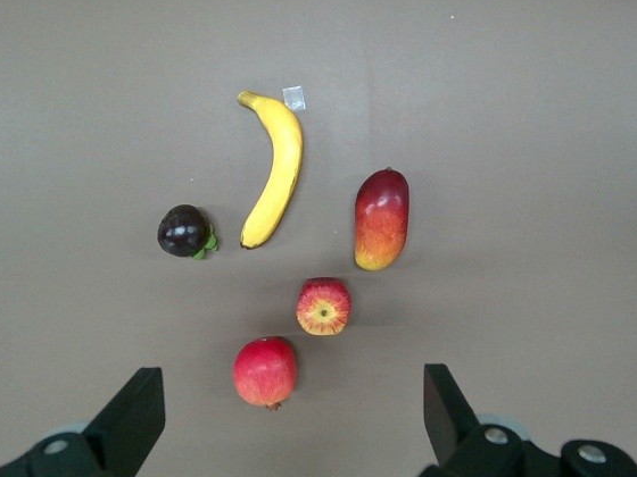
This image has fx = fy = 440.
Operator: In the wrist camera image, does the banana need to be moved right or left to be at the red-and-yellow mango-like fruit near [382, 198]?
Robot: Right.
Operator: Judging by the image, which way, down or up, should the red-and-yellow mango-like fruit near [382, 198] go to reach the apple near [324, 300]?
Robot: Down.
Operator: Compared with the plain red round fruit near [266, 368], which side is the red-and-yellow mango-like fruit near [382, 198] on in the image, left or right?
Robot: Right.
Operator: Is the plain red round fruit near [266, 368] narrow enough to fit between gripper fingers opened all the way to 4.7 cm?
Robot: No.
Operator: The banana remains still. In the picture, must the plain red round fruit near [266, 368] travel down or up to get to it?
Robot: Up.
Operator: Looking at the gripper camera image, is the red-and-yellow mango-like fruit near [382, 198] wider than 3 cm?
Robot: Yes.
